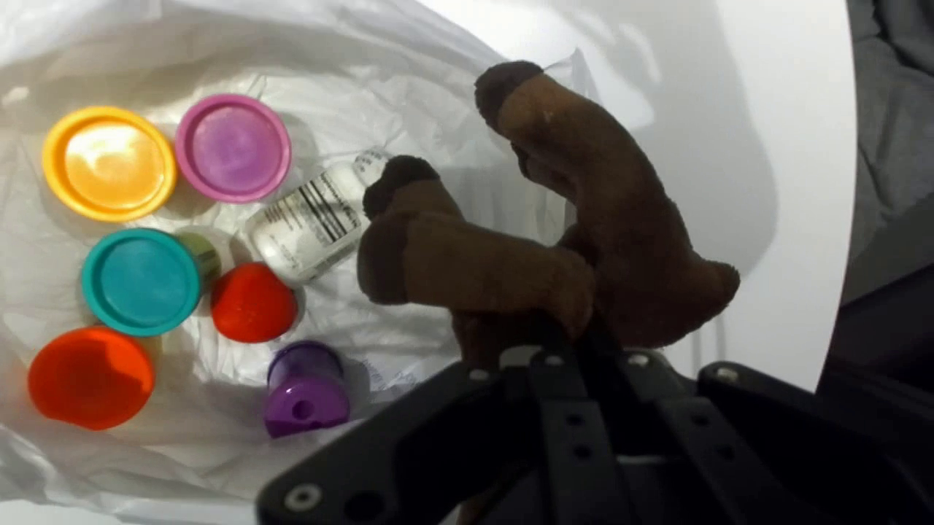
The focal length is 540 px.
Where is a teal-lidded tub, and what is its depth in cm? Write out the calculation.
Position in the image: (141, 281)
Edge pixels: (141, 228), (141, 337)
Apparent size = 337 - 228 = 109 px
Real size: about 5.0 cm
Distance = focal length * real size / apparent size = 540 * 5.0 / 109 = 24.8 cm
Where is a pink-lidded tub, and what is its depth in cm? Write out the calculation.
Position in the image: (233, 150)
Edge pixels: (232, 94), (232, 203)
Apparent size = 203 - 94 = 109 px
Real size: about 5.1 cm
Distance = focal length * real size / apparent size = 540 * 5.1 / 109 = 25.3 cm
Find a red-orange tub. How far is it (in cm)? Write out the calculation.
Position in the image: (90, 378)
Edge pixels: (77, 426), (105, 327)
Apparent size = sqrt((105 - 77)^2 + (426 - 327)^2) = 103 px
Real size: about 4.8 cm
Distance = focal length * real size / apparent size = 540 * 4.8 / 103 = 25.2 cm
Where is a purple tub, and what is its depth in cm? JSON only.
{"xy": [307, 394], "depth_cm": 29.4}
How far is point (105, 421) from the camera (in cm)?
25.8
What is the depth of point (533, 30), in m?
0.334
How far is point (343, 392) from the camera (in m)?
0.303
